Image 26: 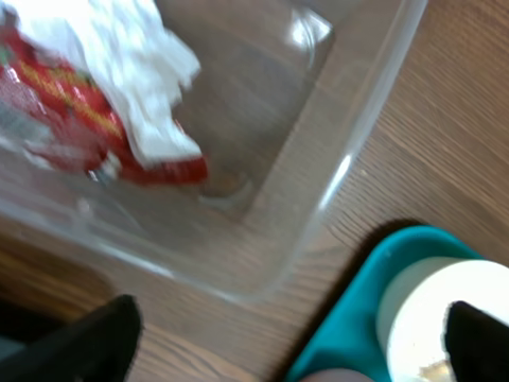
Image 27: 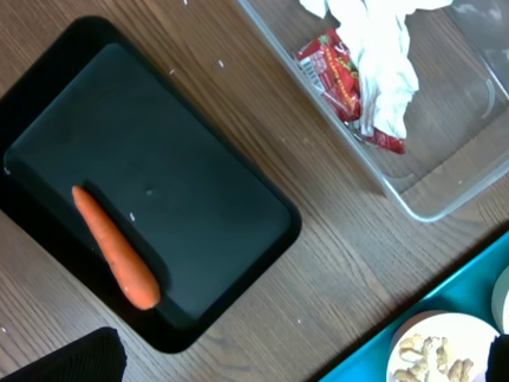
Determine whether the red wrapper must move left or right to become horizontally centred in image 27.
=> Left.
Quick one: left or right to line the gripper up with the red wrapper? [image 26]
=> Left.
